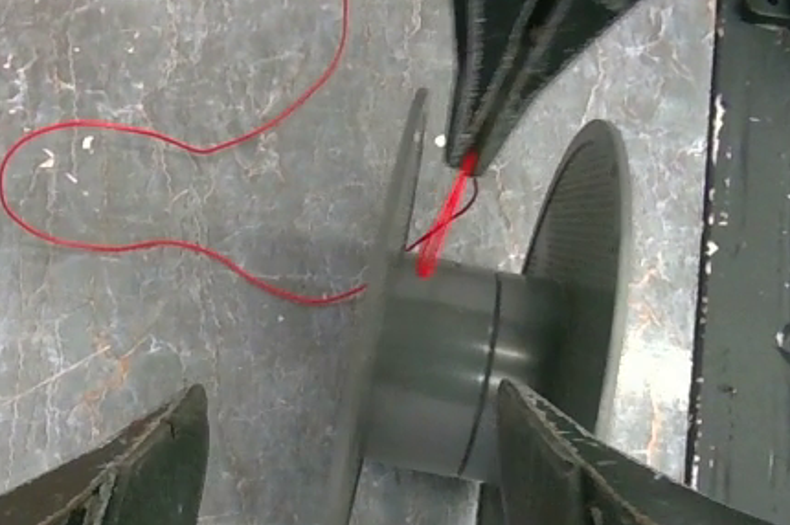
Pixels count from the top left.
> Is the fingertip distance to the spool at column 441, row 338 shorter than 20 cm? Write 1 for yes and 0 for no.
1
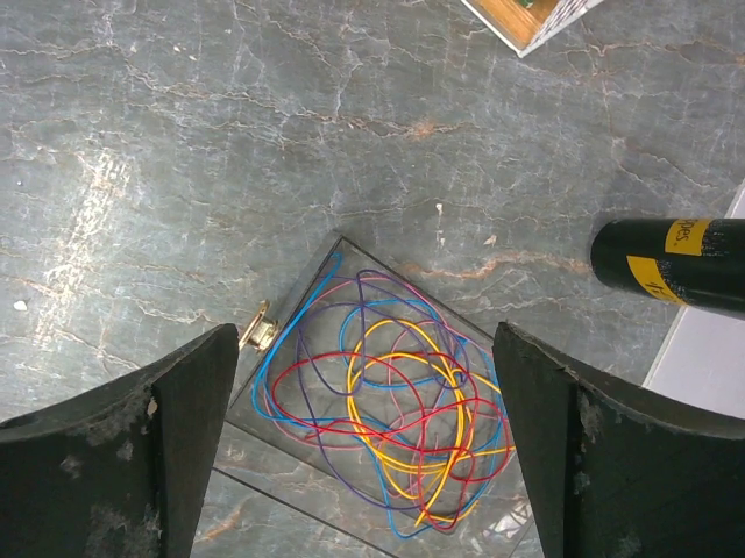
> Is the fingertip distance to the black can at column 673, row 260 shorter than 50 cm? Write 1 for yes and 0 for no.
1
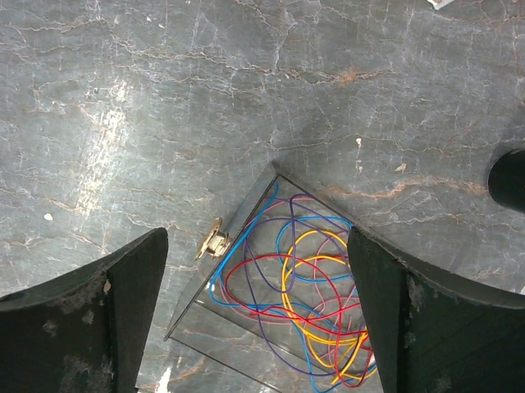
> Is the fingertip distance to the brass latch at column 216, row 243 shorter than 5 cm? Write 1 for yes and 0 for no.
0
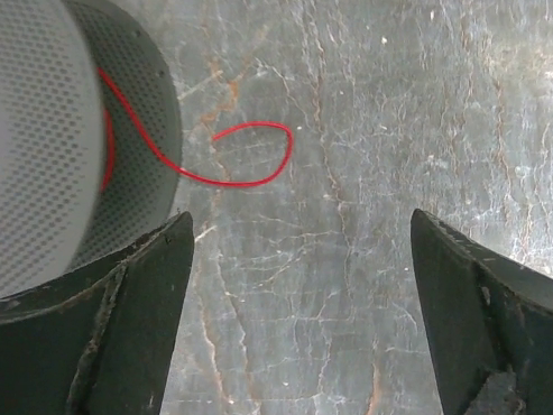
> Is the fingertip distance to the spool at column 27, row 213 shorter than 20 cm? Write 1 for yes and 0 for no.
1
